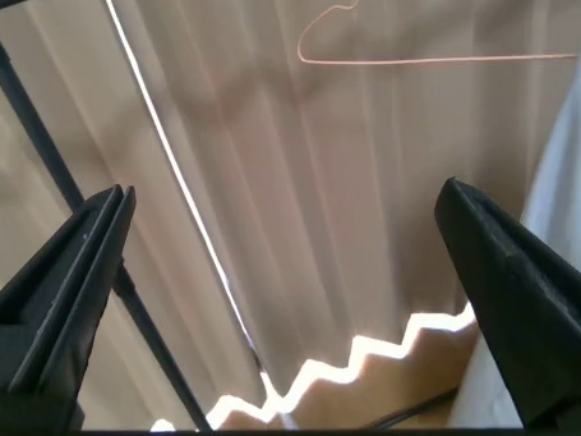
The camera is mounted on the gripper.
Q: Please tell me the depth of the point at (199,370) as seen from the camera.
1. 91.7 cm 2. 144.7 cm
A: 1
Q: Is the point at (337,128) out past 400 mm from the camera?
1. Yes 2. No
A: 1
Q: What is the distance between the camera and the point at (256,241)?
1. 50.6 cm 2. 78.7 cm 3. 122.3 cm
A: 2
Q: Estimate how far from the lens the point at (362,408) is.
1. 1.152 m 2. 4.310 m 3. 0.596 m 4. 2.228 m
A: 1
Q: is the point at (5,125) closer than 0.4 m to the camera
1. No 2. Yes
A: 1
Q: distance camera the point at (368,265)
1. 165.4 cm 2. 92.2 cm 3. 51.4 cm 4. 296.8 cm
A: 2
